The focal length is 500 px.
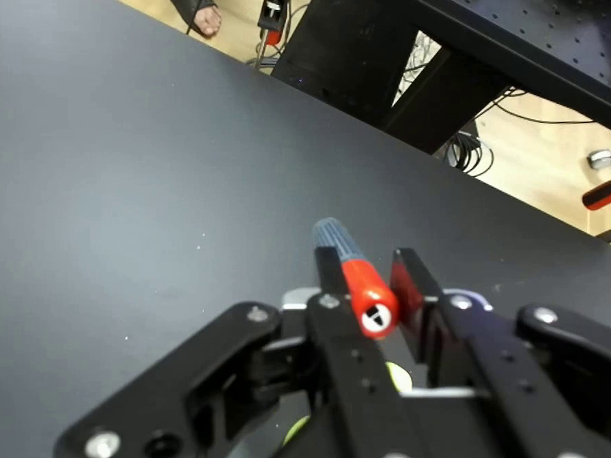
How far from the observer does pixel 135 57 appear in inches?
18.98

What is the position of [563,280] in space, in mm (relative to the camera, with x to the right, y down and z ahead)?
(279, 55, 560)

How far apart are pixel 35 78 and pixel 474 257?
1.507 ft

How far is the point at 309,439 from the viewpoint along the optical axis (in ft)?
0.281

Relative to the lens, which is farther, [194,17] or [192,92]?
[194,17]

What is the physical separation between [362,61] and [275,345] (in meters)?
0.988

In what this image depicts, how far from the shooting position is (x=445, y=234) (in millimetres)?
529

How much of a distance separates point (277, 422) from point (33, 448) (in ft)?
0.577

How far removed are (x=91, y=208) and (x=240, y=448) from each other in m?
0.229

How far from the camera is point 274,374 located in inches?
4.74

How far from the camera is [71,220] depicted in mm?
403

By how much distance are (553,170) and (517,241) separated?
1385mm

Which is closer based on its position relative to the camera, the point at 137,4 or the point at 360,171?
the point at 360,171

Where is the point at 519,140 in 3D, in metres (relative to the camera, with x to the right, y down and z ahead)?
(0.738, -0.308, 1.779)

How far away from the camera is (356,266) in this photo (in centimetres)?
16.4

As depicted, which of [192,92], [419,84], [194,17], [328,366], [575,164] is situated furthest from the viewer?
[575,164]

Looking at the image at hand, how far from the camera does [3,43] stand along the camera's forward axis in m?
0.440

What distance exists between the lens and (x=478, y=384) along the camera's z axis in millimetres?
98

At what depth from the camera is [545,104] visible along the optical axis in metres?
1.904

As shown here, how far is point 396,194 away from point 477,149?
1.175 m

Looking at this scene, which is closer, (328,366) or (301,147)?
(328,366)

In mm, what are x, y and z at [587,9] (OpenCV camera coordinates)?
(291, -228, 534)

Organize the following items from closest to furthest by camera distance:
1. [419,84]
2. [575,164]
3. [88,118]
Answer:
1. [88,118]
2. [419,84]
3. [575,164]
